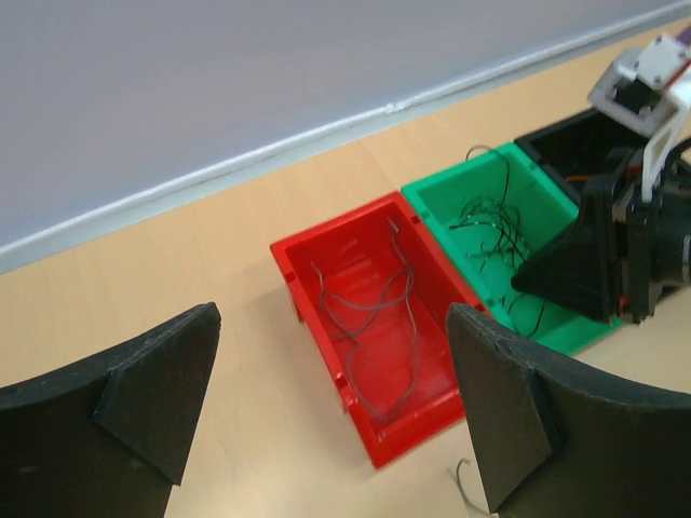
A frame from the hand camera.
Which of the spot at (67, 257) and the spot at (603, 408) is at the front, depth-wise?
spot at (603, 408)

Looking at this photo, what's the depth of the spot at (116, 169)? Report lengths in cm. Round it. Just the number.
43

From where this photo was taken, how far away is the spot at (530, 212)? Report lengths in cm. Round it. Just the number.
39

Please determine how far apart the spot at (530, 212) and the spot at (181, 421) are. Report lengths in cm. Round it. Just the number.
36

